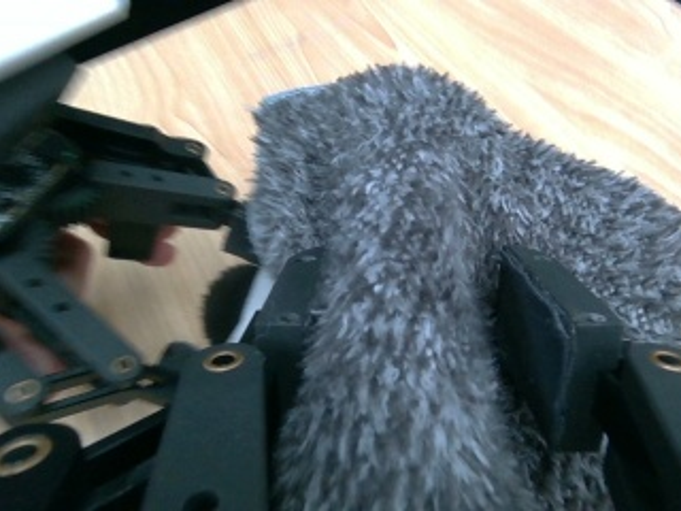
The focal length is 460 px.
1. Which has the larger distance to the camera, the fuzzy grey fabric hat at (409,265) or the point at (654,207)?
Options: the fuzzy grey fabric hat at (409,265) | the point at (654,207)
the point at (654,207)
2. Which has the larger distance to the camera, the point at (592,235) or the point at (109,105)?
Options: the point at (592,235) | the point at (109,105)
the point at (109,105)
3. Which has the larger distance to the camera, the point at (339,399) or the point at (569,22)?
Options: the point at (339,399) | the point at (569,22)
the point at (569,22)
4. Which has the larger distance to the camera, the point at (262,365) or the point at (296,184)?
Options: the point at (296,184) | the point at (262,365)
the point at (296,184)
